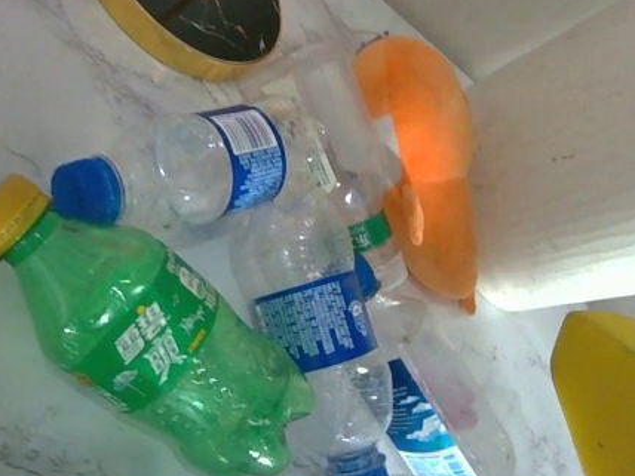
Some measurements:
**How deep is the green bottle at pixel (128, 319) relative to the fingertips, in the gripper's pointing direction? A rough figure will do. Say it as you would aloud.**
eight centimetres

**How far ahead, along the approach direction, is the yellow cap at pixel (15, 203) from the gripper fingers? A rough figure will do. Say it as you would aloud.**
ten centimetres

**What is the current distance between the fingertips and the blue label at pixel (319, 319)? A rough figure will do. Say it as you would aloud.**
twenty centimetres

